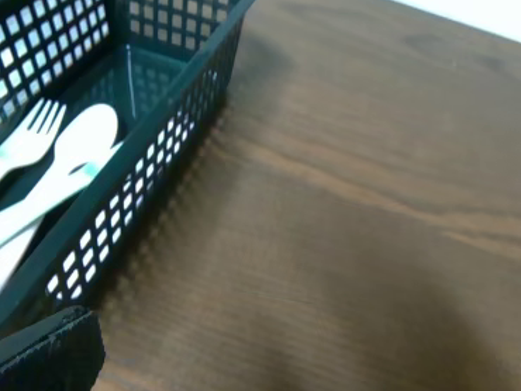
Compute the x-y correction (gripper frame, no approach) needed to point the gripper at the basket at (104, 24). (in cm)

left by 16.4 cm, then up by 3.6 cm

Give the horizontal offset in the image from the fingertips to the fork at (26, 146). (in cm)

left by 18.0 cm

left/right distance from the fingertips to the white spoon at (88, 134)
(in cm)

left by 14.7 cm

Tell me whether the jaws would still fall short of the fork at (26, 146) once pushed 35 cm along their axis.

no

The white spoon at (88, 134) — how far ahead of the fingertips along the approach axis in cm?

approximately 21.0 cm

